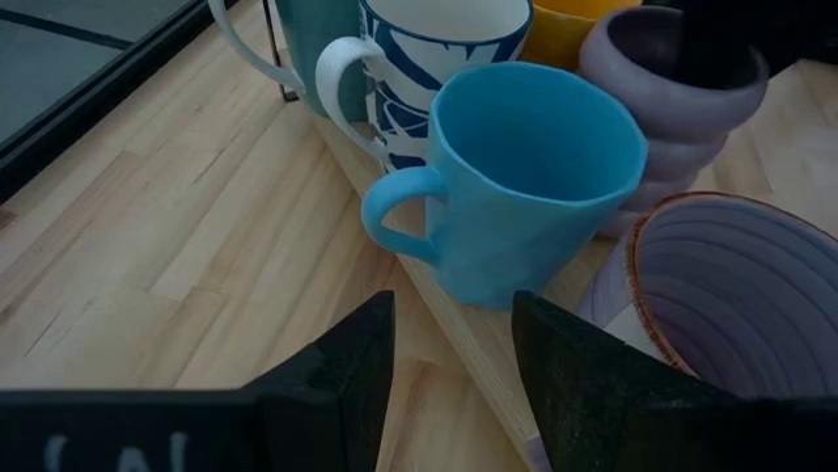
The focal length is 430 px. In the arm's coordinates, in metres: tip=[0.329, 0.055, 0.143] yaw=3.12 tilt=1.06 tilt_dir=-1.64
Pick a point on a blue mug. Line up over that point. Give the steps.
Blue mug: pixel (530, 175)
Going straight down, the gripper lands at: (418, 459)
Error right in the picture ≈ 0.051 m
Error up in the picture ≈ 0.113 m
Picture right, in the arm's axes = (cos(yaw), sin(yaw)) = (cos(3.12), sin(3.12)) = (-1.000, 0.022)
Picture up, in the arm's axes = (-sin(yaw), cos(yaw)) = (-0.022, -1.000)
Move = error right × picture right + error up × picture up = 0.051 × (-1.000, 0.022) + 0.113 × (-0.022, -1.000) = (-0.053, -0.112) m
Target = tip + move = (0.329, 0.055) + (-0.053, -0.112) = (0.276, -0.057) m
Length of the move = √((-0.053)² + (-0.112)²) = 0.124 m
Lined up before the move (within 0.02 m)? 0.124 ≥ 0.02, so no
